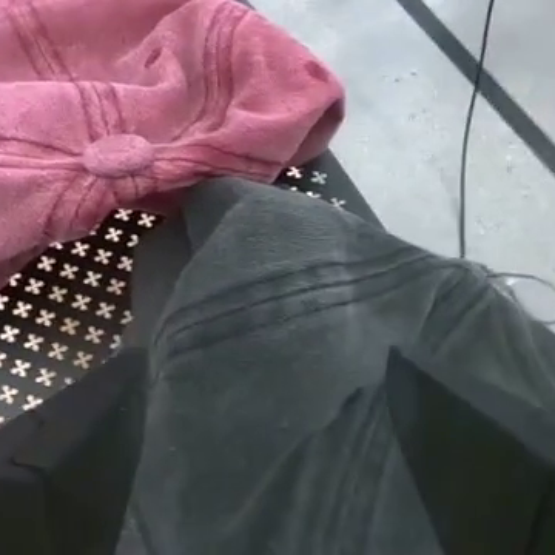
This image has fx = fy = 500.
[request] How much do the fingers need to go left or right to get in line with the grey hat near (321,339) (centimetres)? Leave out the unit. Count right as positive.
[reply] 1.6
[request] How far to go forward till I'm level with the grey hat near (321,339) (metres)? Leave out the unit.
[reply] 0.027
